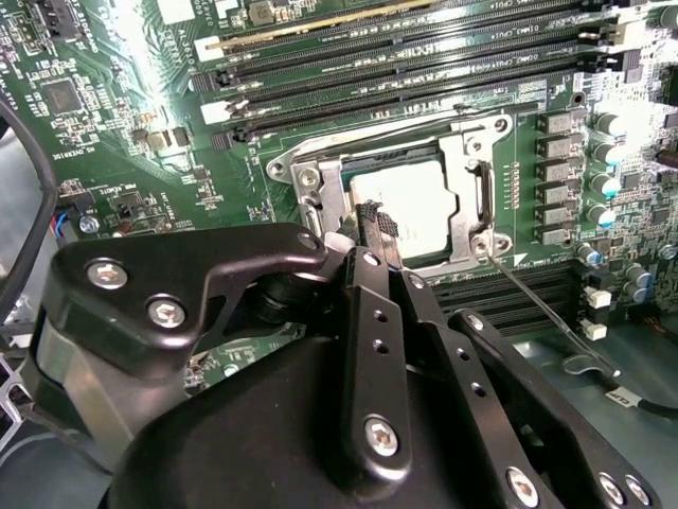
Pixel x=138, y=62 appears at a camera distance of 156 mm.
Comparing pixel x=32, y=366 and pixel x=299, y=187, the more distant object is pixel x=299, y=187.
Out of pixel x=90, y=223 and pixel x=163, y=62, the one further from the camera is pixel x=90, y=223.
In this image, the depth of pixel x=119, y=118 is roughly 165 mm.
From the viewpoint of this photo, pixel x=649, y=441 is 172 mm away.
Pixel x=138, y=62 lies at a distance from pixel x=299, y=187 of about 76 mm.
